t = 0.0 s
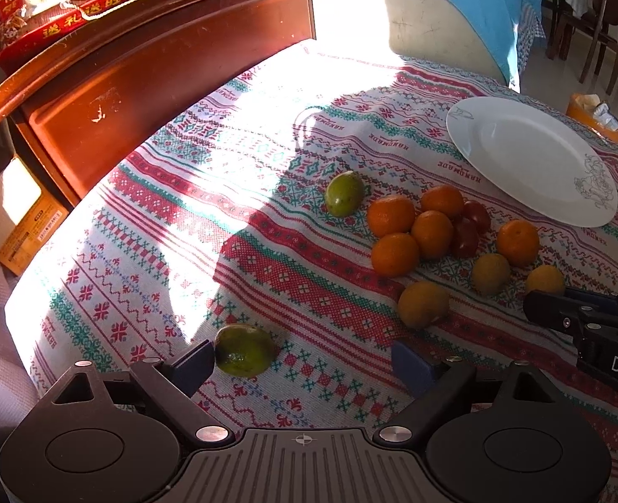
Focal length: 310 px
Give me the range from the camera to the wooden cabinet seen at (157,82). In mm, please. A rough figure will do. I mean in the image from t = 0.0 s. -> around 280 mm
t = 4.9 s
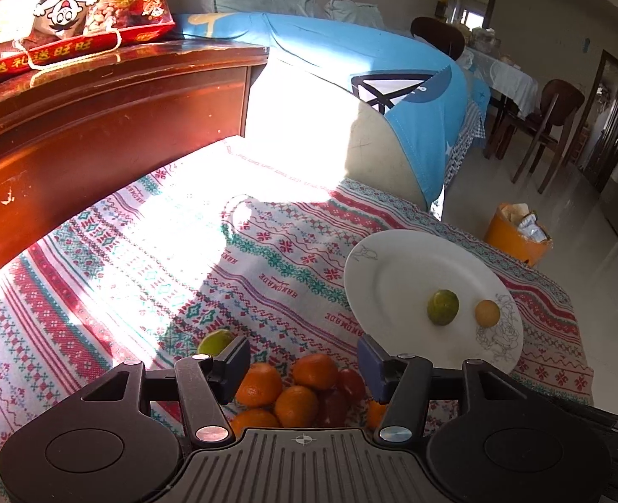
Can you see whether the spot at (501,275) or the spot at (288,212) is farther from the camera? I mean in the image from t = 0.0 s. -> the spot at (288,212)
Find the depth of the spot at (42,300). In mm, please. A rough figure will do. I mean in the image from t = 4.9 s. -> around 201 mm
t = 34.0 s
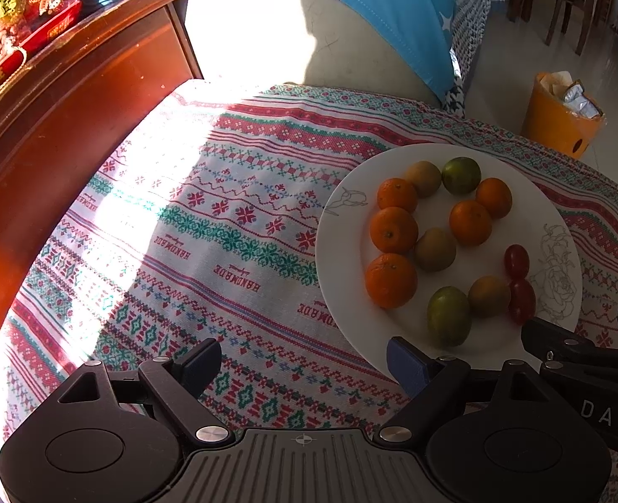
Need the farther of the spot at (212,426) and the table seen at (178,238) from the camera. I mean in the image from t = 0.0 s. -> the table seen at (178,238)
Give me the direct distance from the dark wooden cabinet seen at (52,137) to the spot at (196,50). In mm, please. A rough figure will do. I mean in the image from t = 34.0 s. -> around 228 mm
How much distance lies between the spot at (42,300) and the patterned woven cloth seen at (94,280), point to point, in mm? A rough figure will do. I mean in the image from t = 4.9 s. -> around 58 mm
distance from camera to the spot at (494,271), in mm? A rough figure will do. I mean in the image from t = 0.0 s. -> around 162 mm
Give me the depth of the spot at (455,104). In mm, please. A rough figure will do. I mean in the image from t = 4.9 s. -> around 340 mm
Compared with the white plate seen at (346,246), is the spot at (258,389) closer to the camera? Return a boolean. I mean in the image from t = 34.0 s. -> true
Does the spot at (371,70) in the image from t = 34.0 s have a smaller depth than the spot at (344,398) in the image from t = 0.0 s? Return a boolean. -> false
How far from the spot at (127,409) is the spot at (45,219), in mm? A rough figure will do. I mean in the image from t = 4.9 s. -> around 305 mm
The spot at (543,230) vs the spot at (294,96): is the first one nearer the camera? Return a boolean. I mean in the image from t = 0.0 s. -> true
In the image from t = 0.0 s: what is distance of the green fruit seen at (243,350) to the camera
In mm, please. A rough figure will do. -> around 151 mm
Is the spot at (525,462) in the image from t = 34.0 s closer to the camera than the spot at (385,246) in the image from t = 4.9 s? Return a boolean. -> true
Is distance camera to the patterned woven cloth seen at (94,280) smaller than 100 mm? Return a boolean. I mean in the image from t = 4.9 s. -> false
